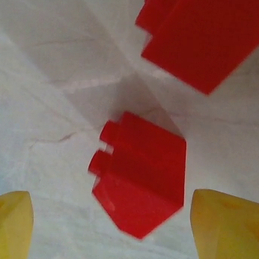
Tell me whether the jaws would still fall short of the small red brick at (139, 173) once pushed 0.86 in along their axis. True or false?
False.
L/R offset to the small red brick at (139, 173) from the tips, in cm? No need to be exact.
Right 1 cm.
